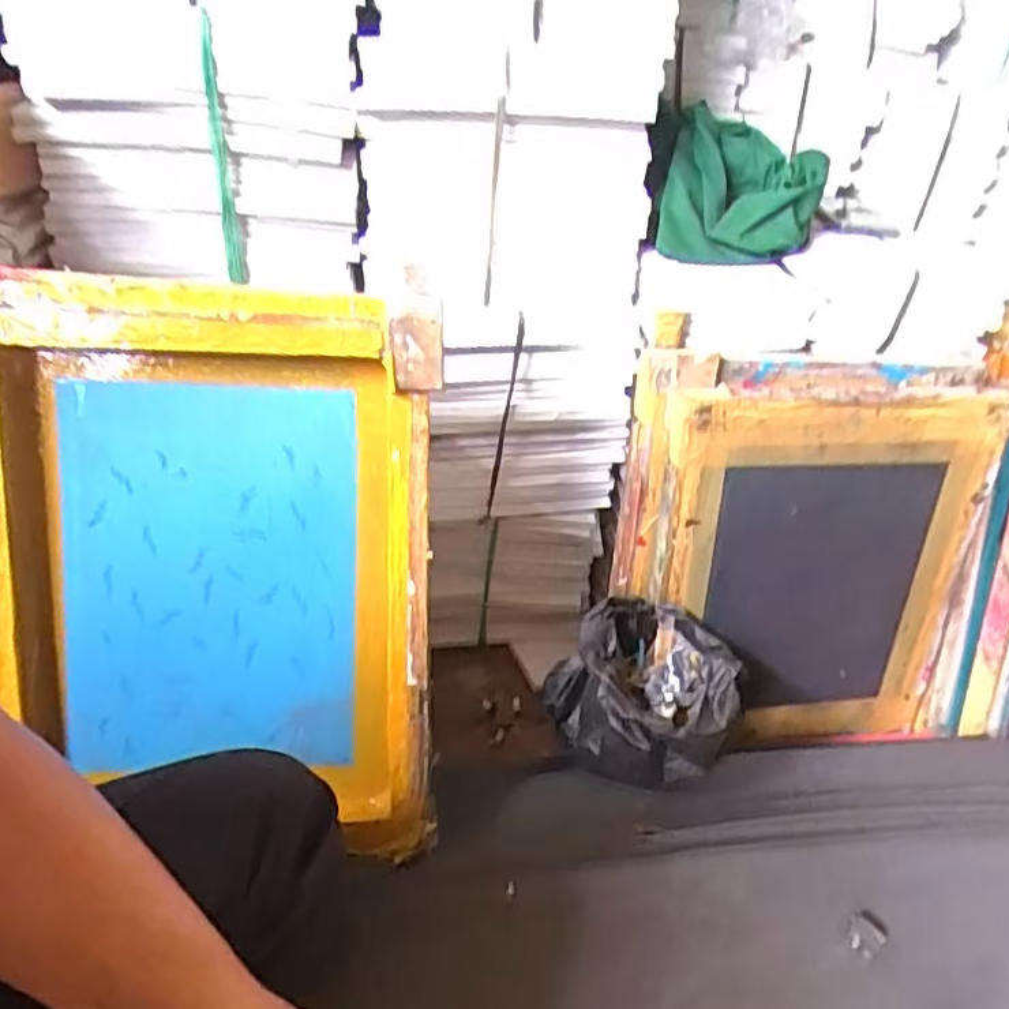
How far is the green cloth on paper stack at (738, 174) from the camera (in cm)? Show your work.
Endpoints: (646, 184), (826, 184)
True size ≈ 20.2 cm
Apparent size = 826 - 646 = 180 px
Focal length ≈ 810 px
Distance from the camera = focal length · true size / apparent size = 810 · 20.2 / 180 = 90.9 cm
